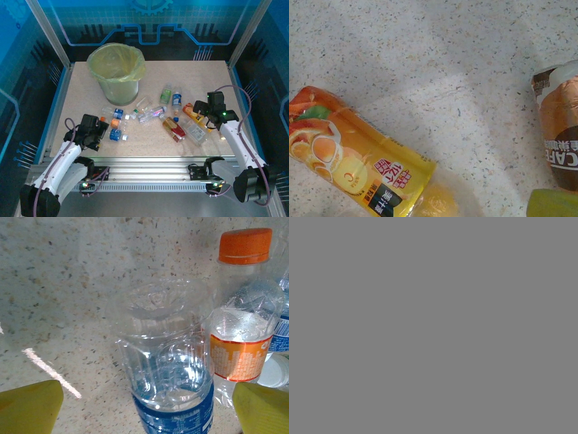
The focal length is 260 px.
The along-axis distance from the fingertips to the orange-and-yellow labelled bottle seen at (351,163) works out to 3.2 inches.
The sideways correction needed to align the end effector with the brown coffee bottle seen at (575,137) is 4.8 inches right.
To reach the orange-and-yellow labelled bottle seen at (351,163), the hand has to go left.
